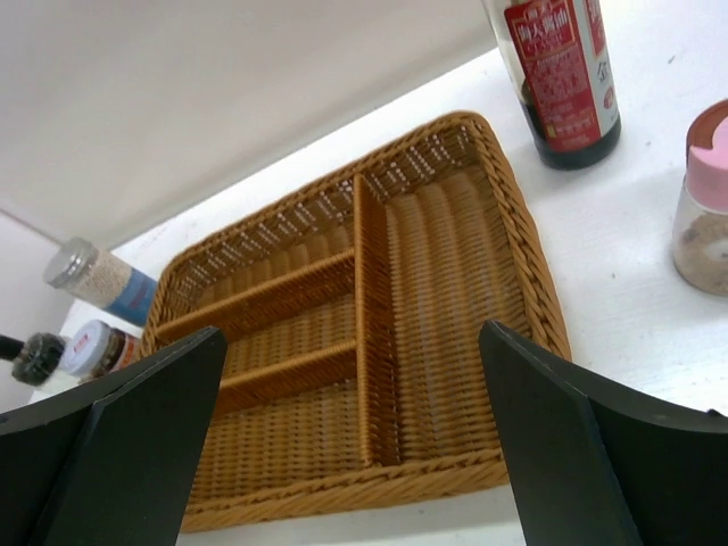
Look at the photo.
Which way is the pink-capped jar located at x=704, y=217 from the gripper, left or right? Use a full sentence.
The side of the gripper that the pink-capped jar located at x=704, y=217 is on is the right.
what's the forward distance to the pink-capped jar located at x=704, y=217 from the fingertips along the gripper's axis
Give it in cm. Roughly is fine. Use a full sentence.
The approach-axis offset between the TCP and the pink-capped jar located at x=704, y=217 is 9 cm.
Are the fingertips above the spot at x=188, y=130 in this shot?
No.
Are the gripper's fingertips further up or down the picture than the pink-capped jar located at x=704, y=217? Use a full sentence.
In the picture, the gripper's fingertips appear further down.
